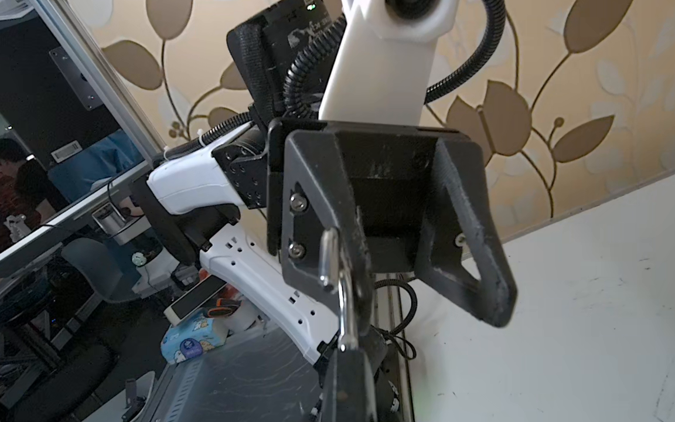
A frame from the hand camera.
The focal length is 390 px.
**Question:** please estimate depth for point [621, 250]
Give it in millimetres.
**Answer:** 568mm

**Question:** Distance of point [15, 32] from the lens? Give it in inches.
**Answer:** 28.5in

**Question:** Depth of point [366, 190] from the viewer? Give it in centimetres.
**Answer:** 18.9cm

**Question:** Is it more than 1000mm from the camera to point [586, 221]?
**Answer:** nope

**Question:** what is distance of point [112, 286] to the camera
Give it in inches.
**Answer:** 60.2in

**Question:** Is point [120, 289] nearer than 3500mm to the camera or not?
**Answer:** yep

